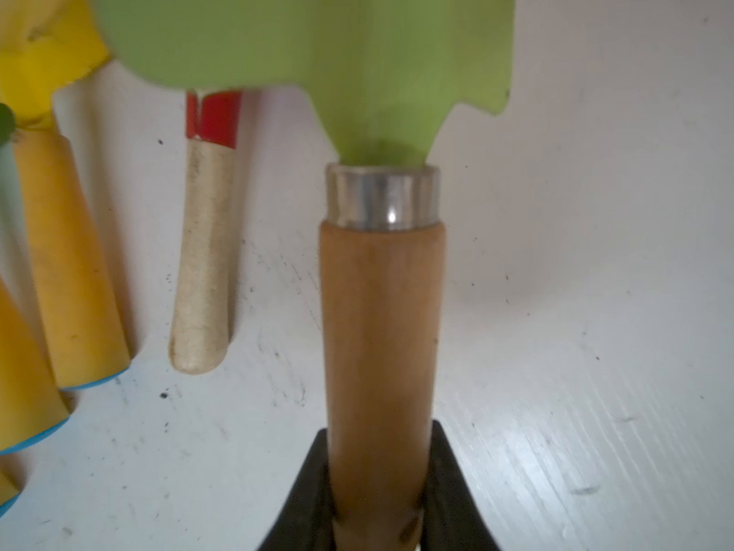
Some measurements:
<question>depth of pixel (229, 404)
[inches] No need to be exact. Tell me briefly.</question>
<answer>From the viewpoint of this photo, pixel (229, 404) is 6 in away.</answer>
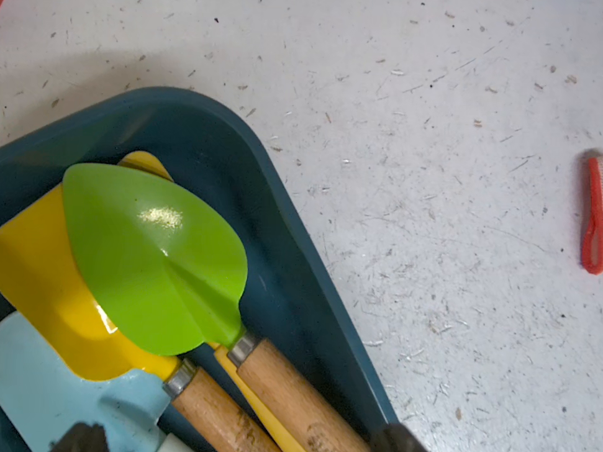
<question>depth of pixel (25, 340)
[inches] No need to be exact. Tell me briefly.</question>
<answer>From the viewpoint of this photo, pixel (25, 340) is 7 in away.</answer>
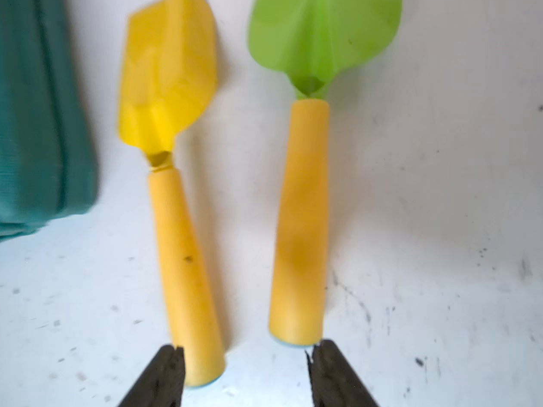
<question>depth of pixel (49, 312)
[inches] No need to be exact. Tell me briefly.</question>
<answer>From the viewpoint of this photo, pixel (49, 312) is 7 in away.</answer>
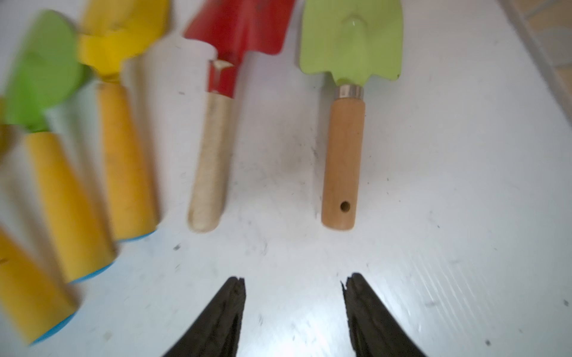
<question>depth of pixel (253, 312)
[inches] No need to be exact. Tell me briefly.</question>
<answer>From the viewpoint of this photo, pixel (253, 312) is 6 in away.</answer>
